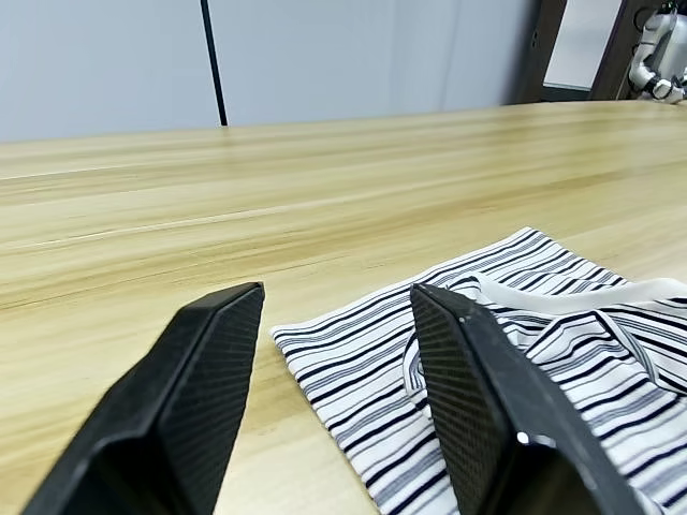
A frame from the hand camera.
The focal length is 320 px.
Query: depth check: the spot at (x=355, y=268) vs the spot at (x=610, y=357), which is farther
Tell me briefly.
Result: The more distant is the spot at (x=355, y=268).
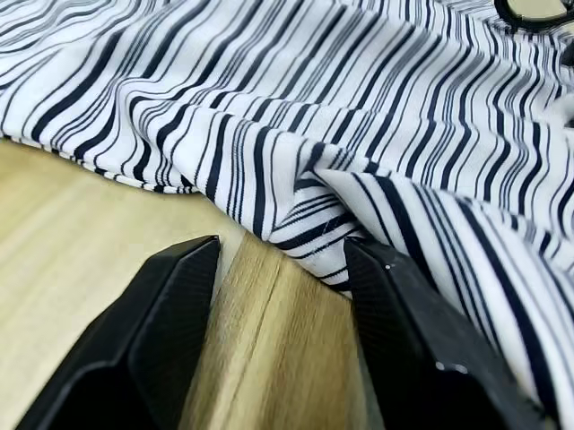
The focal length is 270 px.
Query: depth check: the spot at (x=475, y=26) vs the spot at (x=464, y=100), which is farther
Tell me briefly.
Result: The more distant is the spot at (x=475, y=26).
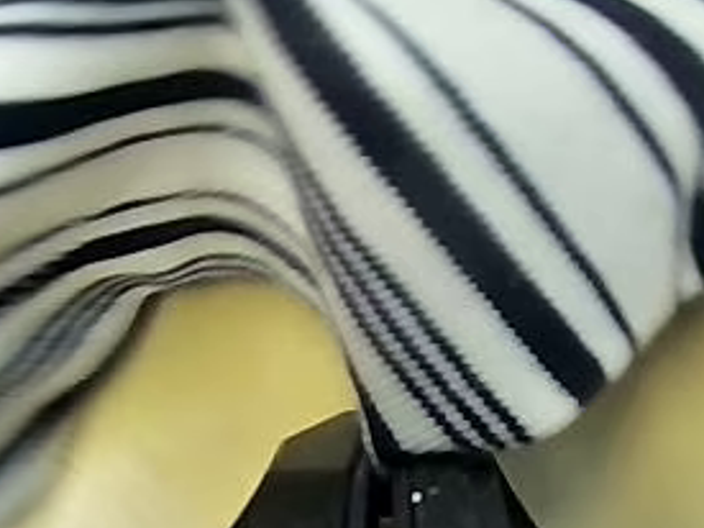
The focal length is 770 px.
Query: depth check: the spot at (x=270, y=247) vs the spot at (x=467, y=503), which is farther
Tell me briefly.
Result: The more distant is the spot at (x=270, y=247).
